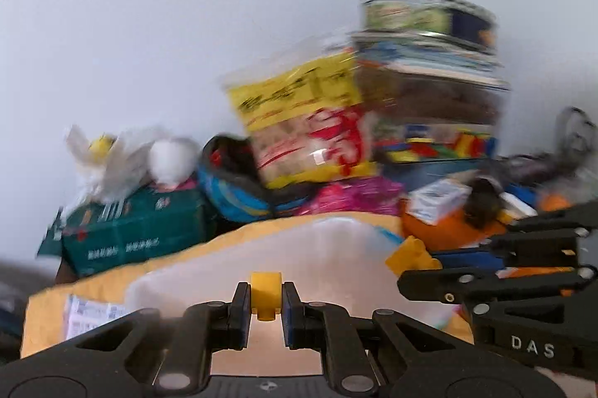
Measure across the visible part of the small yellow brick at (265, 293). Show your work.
Physical size ≈ 2.3 cm
Opposite edges: (265, 272), (265, 321)
Apparent size = 321 − 272 = 49 px
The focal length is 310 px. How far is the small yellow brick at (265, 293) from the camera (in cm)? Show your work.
Distance from the camera = focal length × physical size / apparent size = 310 × 2.3 / 49 = 14.6 cm
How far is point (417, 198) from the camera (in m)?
0.42
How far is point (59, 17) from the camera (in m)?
0.40
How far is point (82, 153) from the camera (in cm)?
38.3
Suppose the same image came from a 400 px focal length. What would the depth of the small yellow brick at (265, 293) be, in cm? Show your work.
Distance from the camera = focal length × physical size / apparent size = 400 × 2.3 / 49 = 18.8 cm
